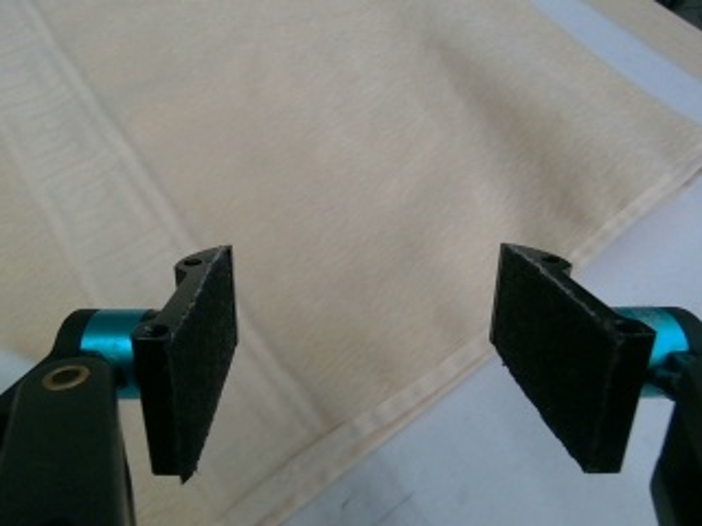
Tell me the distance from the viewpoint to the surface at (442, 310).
188 mm

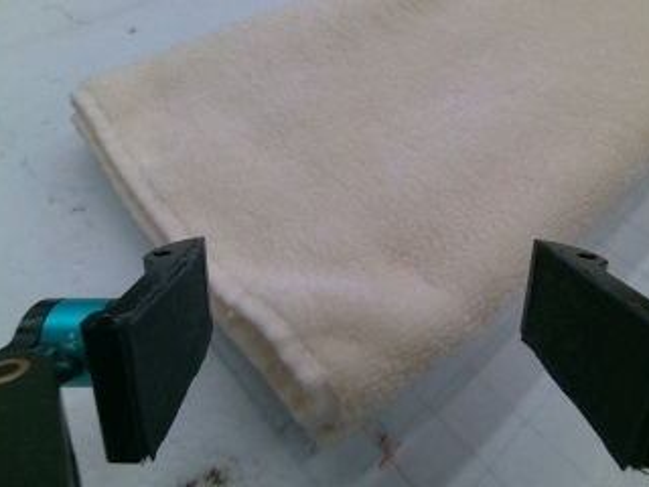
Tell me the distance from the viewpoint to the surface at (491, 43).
214 mm

